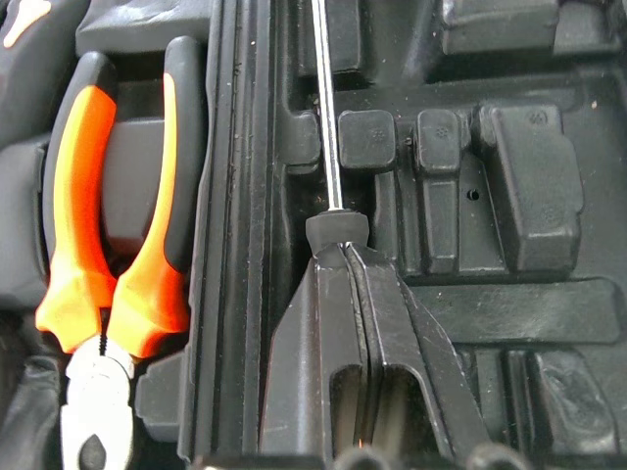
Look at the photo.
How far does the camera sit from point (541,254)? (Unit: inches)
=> 4.0 inches
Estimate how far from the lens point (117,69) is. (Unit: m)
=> 0.139 metres
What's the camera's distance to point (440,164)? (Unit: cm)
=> 10.8 centimetres
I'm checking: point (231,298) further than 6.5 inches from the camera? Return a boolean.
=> false
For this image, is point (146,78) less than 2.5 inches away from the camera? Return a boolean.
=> false
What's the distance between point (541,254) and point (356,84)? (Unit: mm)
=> 80 millimetres
